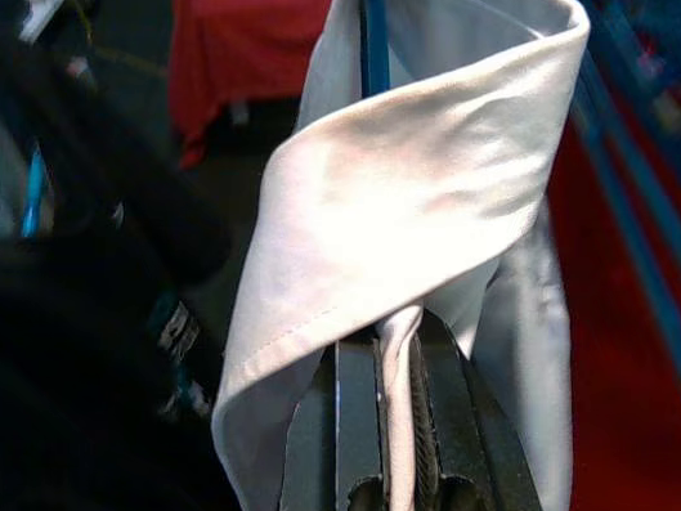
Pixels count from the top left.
What's the spatial distance between the point at (x=403, y=295) and the point at (x=474, y=166), in centimetres? Round it. Digits only.
3
Looking at this photo, is the point at (x=344, y=506) or the point at (x=474, y=166) farther from where the picture was taken?
point at (x=474, y=166)
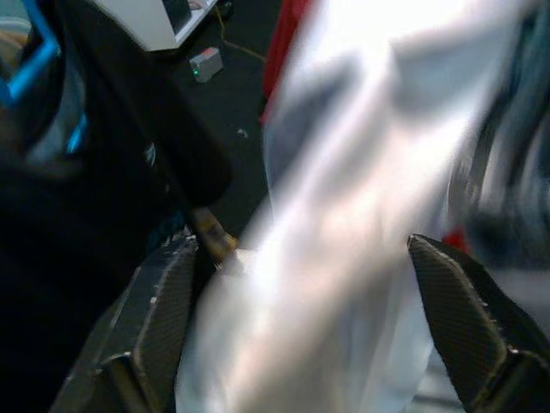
What's the spatial distance between the point at (x=182, y=305) and the point at (x=149, y=378), in centimetres? Round it. Digits only.
2
Looking at this photo, is the point at (x=148, y=261) or the point at (x=149, y=378) farther from where the picture was taken?
point at (x=148, y=261)
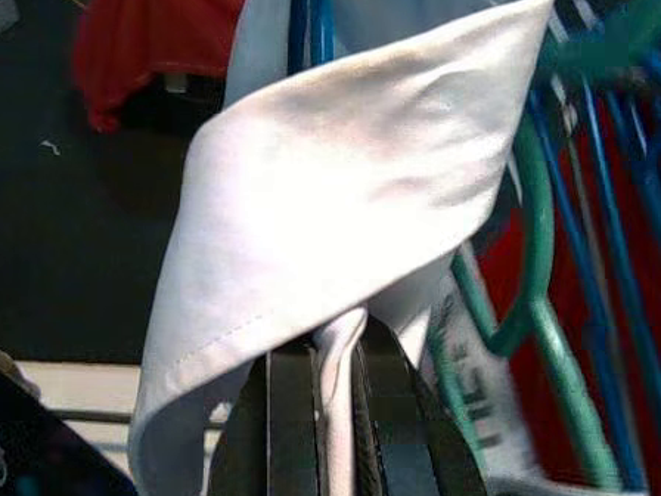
What's the spatial distance between the point at (x=105, y=2) and the point at (x=419, y=130), in centimetres? Round it. Digits only.
120
Looking at this photo, is the point at (x=387, y=304) or the point at (x=449, y=483) farther from where the picture was taken?
point at (x=387, y=304)
